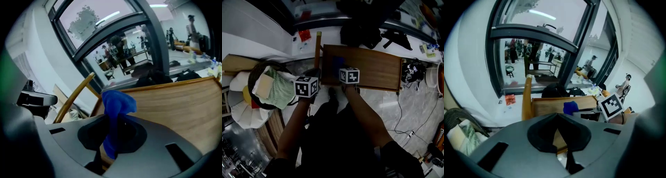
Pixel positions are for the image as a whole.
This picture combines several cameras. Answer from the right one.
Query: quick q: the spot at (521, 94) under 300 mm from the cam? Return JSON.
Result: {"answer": false}
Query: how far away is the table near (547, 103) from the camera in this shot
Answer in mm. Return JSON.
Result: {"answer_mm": 316}
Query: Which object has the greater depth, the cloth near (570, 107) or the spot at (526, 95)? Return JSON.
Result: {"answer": "cloth near (570, 107)"}
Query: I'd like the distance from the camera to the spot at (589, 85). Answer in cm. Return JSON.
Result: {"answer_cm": 158.1}
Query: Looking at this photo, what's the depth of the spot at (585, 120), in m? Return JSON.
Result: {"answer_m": 0.061}
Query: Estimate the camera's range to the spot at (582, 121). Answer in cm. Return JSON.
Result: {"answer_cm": 6.0}
